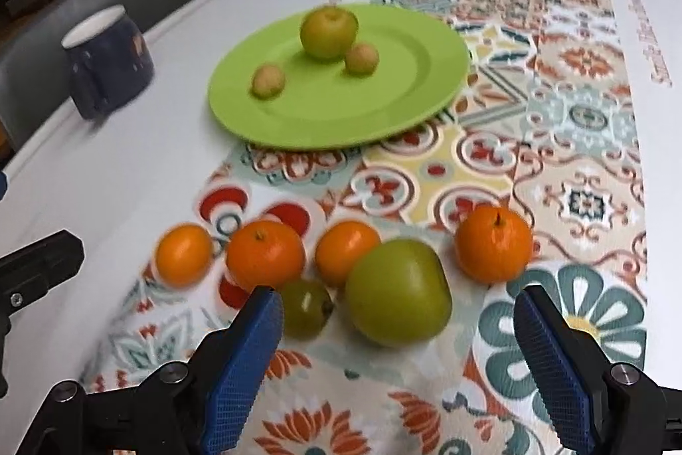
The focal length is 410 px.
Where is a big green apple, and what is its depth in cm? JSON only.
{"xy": [398, 291], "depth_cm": 16.1}
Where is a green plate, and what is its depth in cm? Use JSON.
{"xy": [393, 101], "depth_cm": 30.5}
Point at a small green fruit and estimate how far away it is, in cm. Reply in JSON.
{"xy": [305, 307], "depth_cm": 17.9}
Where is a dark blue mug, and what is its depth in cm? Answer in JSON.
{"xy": [107, 68], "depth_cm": 31.0}
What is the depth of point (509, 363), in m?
0.176
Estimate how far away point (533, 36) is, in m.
0.384
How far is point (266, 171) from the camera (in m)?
0.271
